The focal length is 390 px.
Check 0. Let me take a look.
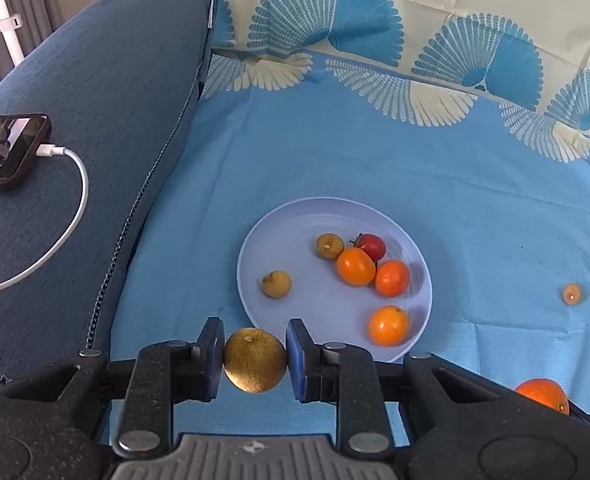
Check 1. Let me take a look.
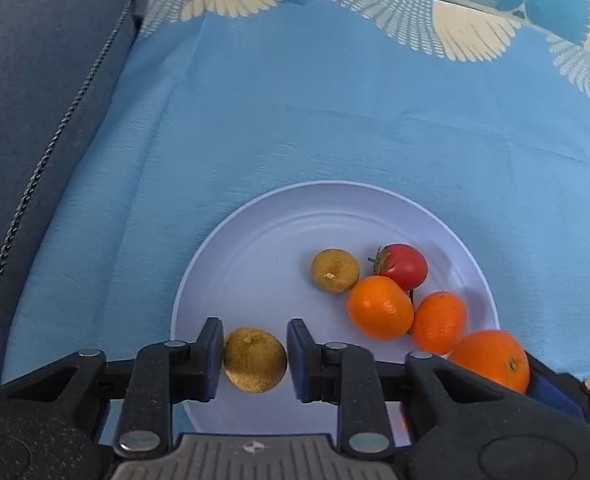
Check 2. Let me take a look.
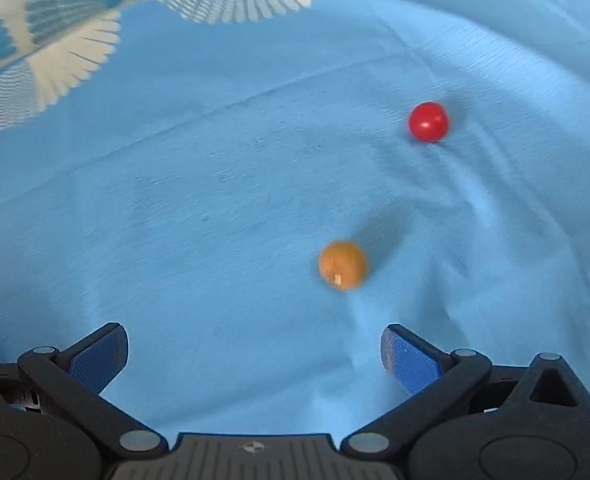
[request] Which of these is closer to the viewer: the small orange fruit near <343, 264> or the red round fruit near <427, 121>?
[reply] the small orange fruit
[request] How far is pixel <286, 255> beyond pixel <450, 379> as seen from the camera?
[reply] 151mm
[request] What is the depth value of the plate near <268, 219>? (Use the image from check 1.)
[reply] 243mm
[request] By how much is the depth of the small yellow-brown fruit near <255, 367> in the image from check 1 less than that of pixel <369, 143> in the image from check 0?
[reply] 407mm
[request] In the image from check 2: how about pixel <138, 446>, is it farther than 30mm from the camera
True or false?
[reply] true
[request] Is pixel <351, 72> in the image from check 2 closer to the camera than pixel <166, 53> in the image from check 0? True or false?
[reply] true
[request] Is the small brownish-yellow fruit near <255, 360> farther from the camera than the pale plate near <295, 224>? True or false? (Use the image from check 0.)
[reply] false
